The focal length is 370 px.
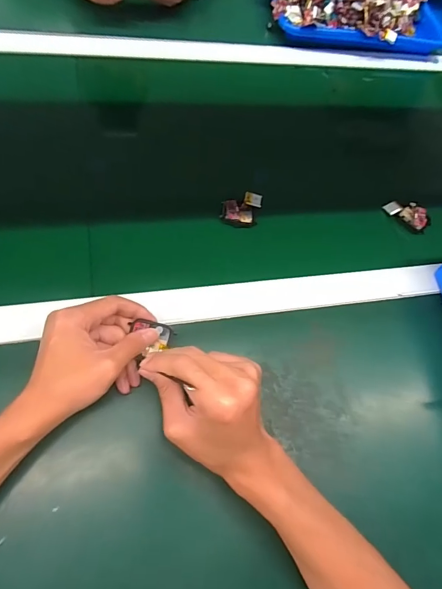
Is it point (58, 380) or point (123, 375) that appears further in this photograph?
point (123, 375)

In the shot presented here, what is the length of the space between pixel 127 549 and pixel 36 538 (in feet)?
0.258

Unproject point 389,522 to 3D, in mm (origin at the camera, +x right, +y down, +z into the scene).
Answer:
(170, 231, 378)

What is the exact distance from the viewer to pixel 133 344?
355mm

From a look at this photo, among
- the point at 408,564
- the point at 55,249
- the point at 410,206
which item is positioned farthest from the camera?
the point at 55,249

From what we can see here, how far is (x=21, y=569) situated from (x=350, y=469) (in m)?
0.310

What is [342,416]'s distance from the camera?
0.402 meters

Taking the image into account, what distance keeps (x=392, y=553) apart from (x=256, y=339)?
0.810ft

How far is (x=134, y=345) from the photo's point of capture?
35.6 cm

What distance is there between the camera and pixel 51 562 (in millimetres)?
320

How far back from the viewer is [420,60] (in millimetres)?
707

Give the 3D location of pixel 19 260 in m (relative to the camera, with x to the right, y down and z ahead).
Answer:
(-0.354, -0.059, 0.664)

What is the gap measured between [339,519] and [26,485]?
0.273 meters

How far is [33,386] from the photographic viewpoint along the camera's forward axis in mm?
314

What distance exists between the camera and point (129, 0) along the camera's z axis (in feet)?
2.207

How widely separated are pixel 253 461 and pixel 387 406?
0.191 metres

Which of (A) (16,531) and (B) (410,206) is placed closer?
(A) (16,531)

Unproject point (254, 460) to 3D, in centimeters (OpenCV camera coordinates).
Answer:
(2.8, 13.9, 31.5)

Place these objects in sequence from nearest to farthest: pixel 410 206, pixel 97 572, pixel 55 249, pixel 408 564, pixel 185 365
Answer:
1. pixel 185 365
2. pixel 97 572
3. pixel 408 564
4. pixel 410 206
5. pixel 55 249

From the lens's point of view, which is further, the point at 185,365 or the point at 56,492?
the point at 56,492

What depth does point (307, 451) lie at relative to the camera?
385mm

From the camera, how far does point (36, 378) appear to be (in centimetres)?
31.7

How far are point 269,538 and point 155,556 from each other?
10.6 cm
